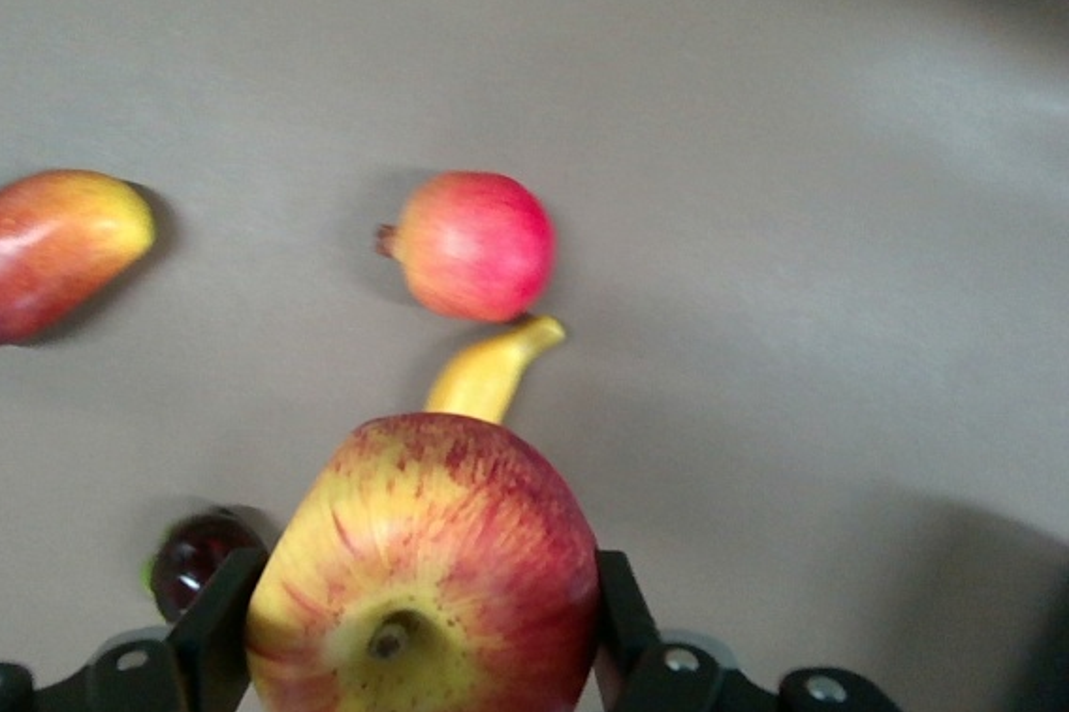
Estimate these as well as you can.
Operator: Wider than 0.05 meters? I mean the pinkish-red round fruit at pixel column 473, row 236.
Robot: Yes
Operator: closer to camera: the apple at pixel column 422, row 620 or the pinkish-red round fruit at pixel column 473, row 236?
Robot: The apple
Operator: Compute the depth of the banana in camera coordinates. In m, please.
Robot: Around 0.376 meters
